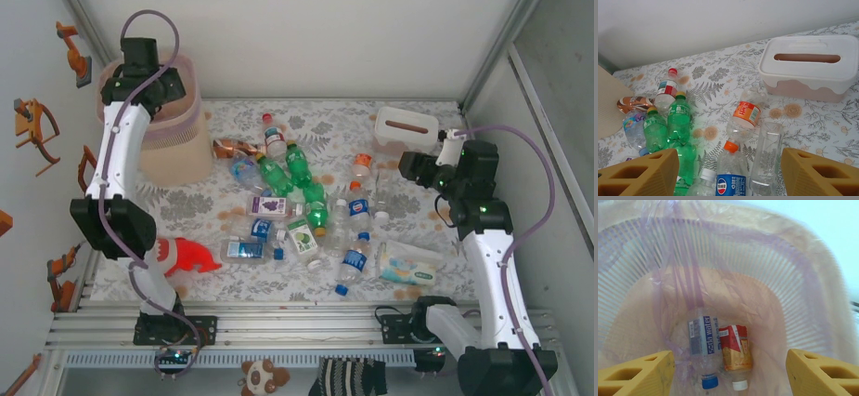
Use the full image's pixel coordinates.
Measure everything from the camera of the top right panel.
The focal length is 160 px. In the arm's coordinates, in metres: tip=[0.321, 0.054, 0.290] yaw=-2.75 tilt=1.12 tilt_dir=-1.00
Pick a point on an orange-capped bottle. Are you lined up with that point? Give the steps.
Orange-capped bottle: at (742, 118)
Going straight down, the gripper lands at: (781, 195)
Error right in the picture ≈ -0.049 m
Error up in the picture ≈ 0.144 m
Picture right, in the arm's axes = (cos(yaw), sin(yaw)) = (cos(-2.75), sin(-2.75)) = (-0.924, -0.382)
Picture up, in the arm's axes = (-sin(yaw), cos(yaw)) = (0.382, -0.924)
Move = error right × picture right + error up × picture up = -0.049 × (-0.924, -0.382) + 0.144 × (0.382, -0.924) = (0.100, -0.114) m
Target = tip + move = (0.321, 0.054) + (0.100, -0.114) = (0.421, -0.060) m
Length of the move = √(0.100² + (-0.114)²) = 0.152 m
Lined up (within 0.02 m)? 0.152 ≥ 0.02, so no
